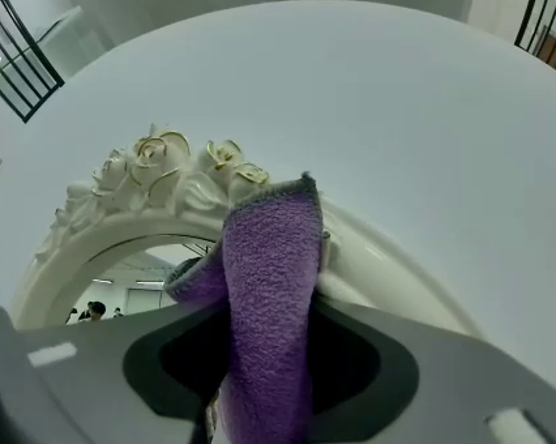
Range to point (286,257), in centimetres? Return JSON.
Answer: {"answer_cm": 8.8}
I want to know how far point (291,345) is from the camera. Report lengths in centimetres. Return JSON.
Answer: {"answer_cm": 8.2}
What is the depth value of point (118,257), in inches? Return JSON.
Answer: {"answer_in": 6.6}
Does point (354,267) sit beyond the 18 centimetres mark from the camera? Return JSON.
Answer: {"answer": false}
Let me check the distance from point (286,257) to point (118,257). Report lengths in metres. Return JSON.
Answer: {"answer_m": 0.185}
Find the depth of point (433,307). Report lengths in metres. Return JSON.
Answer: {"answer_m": 0.083}
